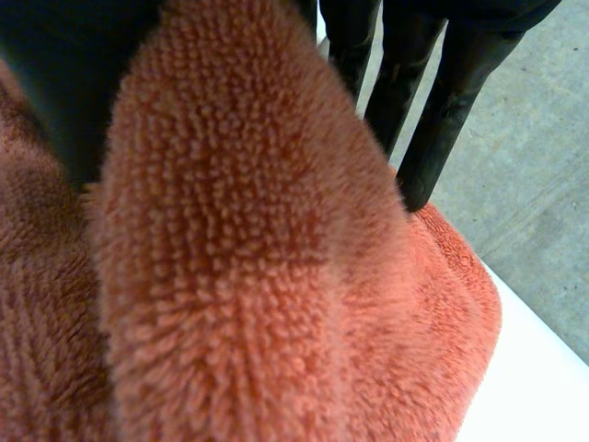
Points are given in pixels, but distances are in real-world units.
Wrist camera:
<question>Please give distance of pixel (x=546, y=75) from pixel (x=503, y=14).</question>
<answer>24.1 inches</answer>
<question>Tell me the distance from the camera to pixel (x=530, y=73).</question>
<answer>22.6 inches</answer>
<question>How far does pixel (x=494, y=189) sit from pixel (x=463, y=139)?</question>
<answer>4.0 inches</answer>
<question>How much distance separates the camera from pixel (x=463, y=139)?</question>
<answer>24.7 inches</answer>
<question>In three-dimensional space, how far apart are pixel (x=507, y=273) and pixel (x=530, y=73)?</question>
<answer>12.7 inches</answer>
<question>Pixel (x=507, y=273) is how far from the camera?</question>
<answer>22.4 inches</answer>
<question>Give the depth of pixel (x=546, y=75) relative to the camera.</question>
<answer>22.1 inches</answer>
